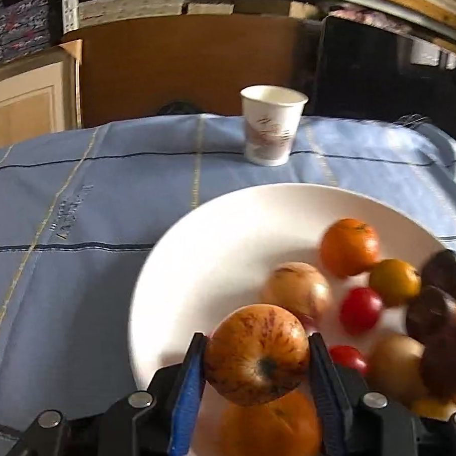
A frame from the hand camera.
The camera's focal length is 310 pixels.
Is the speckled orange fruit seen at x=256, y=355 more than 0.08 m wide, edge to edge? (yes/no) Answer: no
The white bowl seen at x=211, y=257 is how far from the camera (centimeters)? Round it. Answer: around 22 cm
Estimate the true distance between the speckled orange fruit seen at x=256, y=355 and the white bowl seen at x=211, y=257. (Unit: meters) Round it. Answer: around 0.13 m
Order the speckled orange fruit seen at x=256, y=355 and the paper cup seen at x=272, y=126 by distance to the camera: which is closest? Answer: the speckled orange fruit
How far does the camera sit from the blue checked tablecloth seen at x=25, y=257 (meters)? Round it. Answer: around 0.22 m
